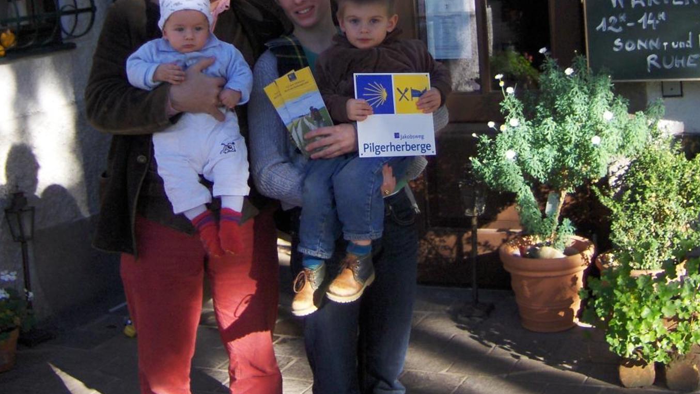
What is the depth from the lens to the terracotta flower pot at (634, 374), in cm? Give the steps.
Opposite edges: (618, 375), (656, 375)
True size parallel to the image plane: about 14.5 cm
Apparent size = 656 - 618 = 38 px
Focal length: about 1080 px
Distance = focal length * true size / apparent size = 1080 * 14.5 / 38 = 412.1 cm
